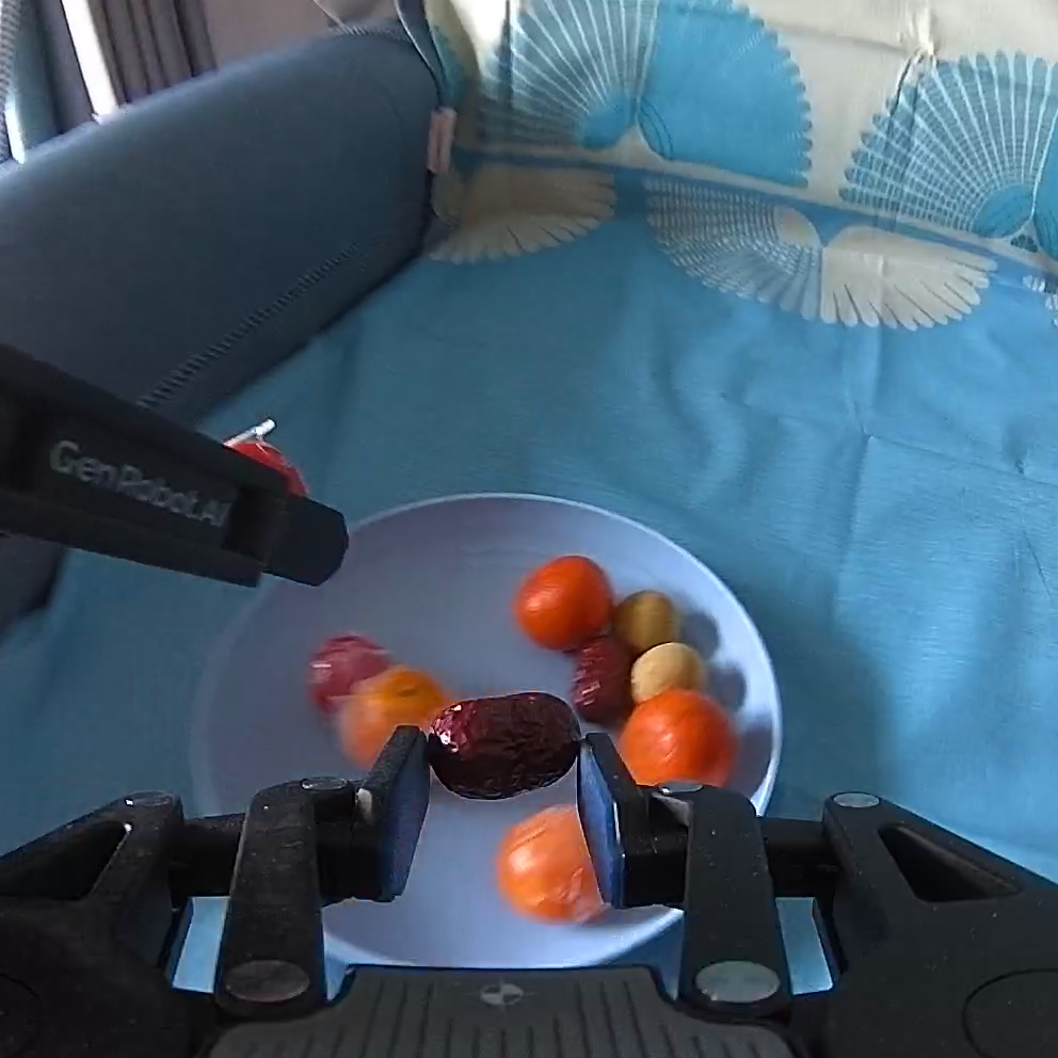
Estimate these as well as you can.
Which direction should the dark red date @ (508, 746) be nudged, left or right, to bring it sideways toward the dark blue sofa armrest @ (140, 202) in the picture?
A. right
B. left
B
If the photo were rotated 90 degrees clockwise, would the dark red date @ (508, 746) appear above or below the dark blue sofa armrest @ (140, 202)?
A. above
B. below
B
